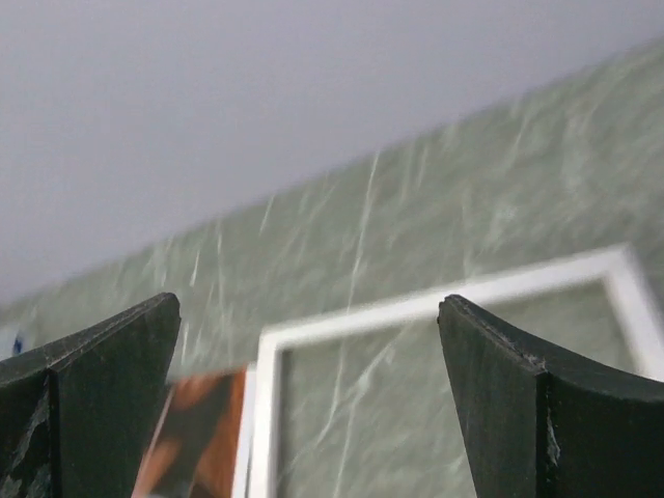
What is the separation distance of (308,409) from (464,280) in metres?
0.185

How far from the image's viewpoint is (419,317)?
1.335 feet

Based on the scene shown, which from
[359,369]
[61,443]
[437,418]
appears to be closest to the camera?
[61,443]

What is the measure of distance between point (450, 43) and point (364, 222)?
197mm

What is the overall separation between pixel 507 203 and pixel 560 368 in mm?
362

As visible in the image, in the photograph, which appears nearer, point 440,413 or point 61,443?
point 61,443

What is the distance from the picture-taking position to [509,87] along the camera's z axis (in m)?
0.473

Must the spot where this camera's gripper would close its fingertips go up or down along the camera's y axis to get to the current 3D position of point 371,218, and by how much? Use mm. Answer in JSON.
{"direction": "up", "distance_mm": 51}

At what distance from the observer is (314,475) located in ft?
1.258

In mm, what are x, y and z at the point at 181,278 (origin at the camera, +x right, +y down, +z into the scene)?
(-199, 39, 590)

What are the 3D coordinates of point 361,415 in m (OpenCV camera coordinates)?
(0.025, 0.144, 0.390)

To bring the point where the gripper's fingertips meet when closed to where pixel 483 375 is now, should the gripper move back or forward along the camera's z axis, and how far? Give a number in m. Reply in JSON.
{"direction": "back", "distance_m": 0.042}

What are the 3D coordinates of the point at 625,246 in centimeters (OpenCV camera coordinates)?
(23.0, -0.2, 35.4)

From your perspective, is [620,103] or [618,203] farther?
[620,103]

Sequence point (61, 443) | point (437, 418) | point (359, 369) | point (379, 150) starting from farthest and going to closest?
point (379, 150), point (359, 369), point (437, 418), point (61, 443)

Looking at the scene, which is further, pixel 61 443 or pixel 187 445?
pixel 187 445

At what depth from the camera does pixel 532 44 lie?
1.419 feet

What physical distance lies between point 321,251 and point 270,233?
8.5 centimetres

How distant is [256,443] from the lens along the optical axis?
41.7 cm

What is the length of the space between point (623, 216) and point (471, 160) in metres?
0.149

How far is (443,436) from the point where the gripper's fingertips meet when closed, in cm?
25.7

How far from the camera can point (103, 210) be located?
62.8 cm

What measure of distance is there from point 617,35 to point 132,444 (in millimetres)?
520

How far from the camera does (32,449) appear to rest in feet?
0.247

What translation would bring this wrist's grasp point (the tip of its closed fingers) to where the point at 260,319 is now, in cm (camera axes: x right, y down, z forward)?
(-7.0, 5.9, 34.5)

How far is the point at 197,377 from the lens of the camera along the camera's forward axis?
1.623ft

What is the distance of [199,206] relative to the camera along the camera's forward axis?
2.057 ft
